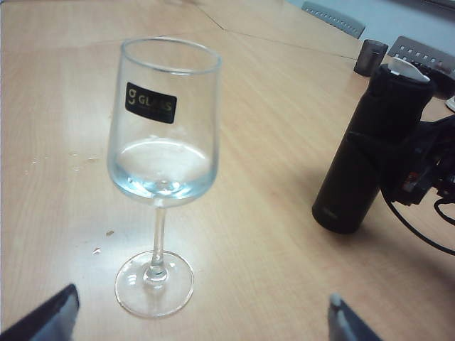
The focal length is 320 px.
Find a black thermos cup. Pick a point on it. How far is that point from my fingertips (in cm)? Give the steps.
Where the fingertips would meet: at (201, 300), depth ≈ 9.5 cm
Black thermos cup: at (387, 114), depth ≈ 32.3 cm
Ahead = object depth - fingertip depth = 32.3 - 9.5 = 22.8 cm
Right of the fingertips ≈ 16.3 cm
Down from the fingertips ≈ -9.5 cm
Total distance = √(ahead² + right² + down²) = √(22.8² + 16.3² + (-9.5)²) = 29.6 cm
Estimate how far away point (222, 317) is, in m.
0.29
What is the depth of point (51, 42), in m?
0.78
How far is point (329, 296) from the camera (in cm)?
33.5
